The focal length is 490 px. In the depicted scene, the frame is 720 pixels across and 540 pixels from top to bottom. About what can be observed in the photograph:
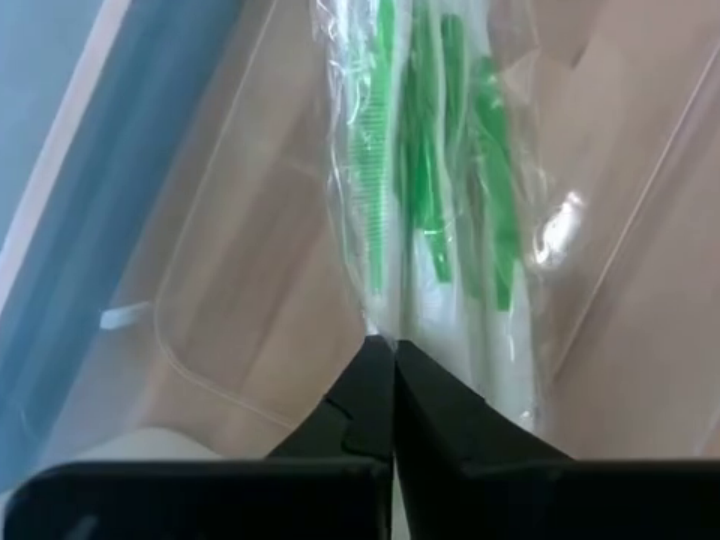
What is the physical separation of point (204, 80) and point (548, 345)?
0.407ft

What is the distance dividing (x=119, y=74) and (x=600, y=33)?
0.126m

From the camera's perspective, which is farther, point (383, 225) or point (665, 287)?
point (665, 287)

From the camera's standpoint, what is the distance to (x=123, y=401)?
151 millimetres

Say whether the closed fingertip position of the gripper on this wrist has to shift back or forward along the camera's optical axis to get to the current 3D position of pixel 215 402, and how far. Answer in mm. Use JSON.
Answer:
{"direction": "forward", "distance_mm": 39}

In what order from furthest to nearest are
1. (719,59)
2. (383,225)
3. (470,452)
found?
(719,59), (383,225), (470,452)

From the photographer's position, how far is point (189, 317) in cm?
14.6

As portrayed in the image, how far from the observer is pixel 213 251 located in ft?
0.472

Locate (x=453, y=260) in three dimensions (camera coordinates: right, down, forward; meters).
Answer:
(0.021, -0.002, 0.112)

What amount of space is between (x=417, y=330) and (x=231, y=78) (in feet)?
0.292

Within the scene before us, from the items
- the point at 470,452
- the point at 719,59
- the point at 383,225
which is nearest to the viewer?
the point at 470,452

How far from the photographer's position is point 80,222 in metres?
0.123

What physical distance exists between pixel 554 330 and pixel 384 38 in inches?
3.65

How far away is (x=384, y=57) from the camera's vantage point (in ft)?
0.359

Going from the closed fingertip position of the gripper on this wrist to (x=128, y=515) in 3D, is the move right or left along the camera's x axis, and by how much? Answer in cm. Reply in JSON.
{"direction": "left", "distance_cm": 2.4}

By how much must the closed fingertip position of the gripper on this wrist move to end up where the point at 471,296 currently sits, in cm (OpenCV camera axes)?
(1.9, -1.4, 0.4)

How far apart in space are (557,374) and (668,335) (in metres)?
0.033

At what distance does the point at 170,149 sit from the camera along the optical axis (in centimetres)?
13.5

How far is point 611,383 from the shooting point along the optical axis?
14.3cm

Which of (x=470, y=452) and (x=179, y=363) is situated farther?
(x=179, y=363)

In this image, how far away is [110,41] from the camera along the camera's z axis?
105 millimetres

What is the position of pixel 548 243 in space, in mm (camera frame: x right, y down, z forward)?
(54, -7, 141)

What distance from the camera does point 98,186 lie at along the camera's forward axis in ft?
0.396

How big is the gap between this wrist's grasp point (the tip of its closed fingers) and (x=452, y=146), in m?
0.051

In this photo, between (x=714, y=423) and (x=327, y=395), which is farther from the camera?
(x=714, y=423)

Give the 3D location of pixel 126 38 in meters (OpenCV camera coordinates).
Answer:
(-0.052, -0.052, 0.107)

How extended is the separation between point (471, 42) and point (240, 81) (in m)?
0.065
